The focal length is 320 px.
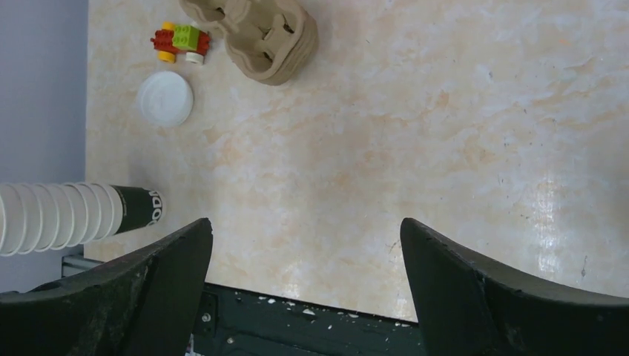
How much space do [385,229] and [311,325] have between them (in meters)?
0.17

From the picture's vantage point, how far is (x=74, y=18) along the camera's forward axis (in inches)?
26.43

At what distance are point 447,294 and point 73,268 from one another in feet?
2.62

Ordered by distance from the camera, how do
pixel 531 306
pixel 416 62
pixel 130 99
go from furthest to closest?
1. pixel 130 99
2. pixel 416 62
3. pixel 531 306

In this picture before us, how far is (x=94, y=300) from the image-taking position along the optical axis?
0.220 ft

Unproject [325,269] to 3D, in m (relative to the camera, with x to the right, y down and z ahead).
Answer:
(0.015, 0.124, 0.447)

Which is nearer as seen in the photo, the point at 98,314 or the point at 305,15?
the point at 98,314

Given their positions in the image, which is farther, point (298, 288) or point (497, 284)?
point (298, 288)

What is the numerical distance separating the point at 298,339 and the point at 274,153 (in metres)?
0.27

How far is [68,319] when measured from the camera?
60 mm

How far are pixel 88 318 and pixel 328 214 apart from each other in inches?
15.23

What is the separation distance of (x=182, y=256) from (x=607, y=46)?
44.2 centimetres

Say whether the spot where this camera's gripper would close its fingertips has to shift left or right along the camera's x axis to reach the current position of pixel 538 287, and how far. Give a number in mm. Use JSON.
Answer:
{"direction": "right", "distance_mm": 56}

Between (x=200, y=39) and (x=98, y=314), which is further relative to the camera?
(x=200, y=39)

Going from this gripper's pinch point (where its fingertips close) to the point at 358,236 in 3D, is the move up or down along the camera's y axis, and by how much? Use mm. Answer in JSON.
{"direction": "down", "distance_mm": 54}

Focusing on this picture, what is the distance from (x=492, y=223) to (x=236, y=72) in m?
0.42

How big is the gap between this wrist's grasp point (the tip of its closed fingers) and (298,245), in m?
0.32

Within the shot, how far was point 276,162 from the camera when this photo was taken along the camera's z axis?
47.7 centimetres

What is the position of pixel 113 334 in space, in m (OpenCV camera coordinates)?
(-0.047, 0.036, 0.073)

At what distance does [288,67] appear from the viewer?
399mm

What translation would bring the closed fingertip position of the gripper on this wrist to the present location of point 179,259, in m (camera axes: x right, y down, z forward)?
(-0.043, 0.007, -0.039)

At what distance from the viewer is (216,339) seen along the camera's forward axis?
0.51 m

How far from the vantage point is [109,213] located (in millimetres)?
452

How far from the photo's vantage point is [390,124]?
413mm

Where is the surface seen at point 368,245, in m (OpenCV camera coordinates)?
(0.071, 0.086, 0.424)

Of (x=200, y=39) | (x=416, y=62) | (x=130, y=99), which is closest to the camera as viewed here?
(x=416, y=62)

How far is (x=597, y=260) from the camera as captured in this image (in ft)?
1.08
